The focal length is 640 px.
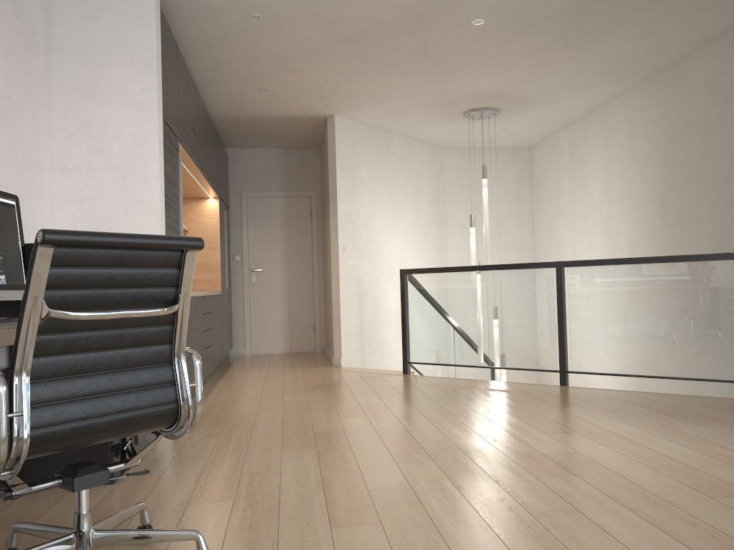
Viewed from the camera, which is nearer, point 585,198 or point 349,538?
point 349,538

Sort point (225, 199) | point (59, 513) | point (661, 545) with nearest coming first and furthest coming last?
point (661, 545), point (59, 513), point (225, 199)

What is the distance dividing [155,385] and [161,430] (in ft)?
0.65

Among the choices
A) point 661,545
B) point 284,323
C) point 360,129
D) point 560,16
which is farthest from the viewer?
point 284,323

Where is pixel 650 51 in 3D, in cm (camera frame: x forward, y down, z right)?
(520, -183, 232)

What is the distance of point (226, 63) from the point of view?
519 centimetres

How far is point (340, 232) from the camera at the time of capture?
269 inches

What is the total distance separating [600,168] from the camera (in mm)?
6843

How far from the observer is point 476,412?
415 centimetres

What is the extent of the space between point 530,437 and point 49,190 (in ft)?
9.87

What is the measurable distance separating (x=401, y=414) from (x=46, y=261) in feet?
9.76

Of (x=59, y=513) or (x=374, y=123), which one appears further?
(x=374, y=123)

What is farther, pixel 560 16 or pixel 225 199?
pixel 225 199

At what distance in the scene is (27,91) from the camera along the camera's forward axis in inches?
131

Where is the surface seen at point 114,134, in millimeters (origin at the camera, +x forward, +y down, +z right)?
(3659, -811, -1454)

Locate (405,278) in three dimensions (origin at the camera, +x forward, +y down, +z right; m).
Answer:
(6.05, 0.04, 0.36)

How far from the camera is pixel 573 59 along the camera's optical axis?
5.32m

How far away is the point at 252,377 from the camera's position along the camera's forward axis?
241 inches

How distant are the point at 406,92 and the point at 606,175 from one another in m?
2.35

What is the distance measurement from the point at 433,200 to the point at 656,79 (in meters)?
3.21

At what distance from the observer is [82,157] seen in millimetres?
3634

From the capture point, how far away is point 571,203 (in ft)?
24.8

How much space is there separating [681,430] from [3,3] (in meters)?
4.11
